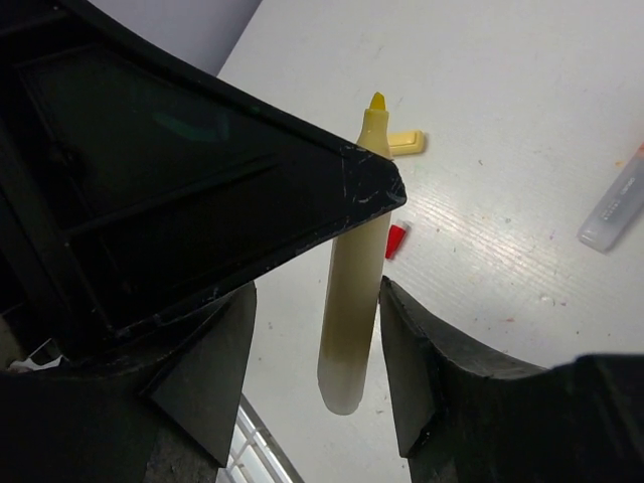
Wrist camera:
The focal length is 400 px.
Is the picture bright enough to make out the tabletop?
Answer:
Yes, the tabletop is clearly lit
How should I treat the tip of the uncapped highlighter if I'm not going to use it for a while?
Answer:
Put its cap back on so the tip doesn't dry out.
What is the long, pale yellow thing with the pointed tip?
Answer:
An uncapped yellow highlighter
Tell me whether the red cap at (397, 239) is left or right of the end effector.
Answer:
right
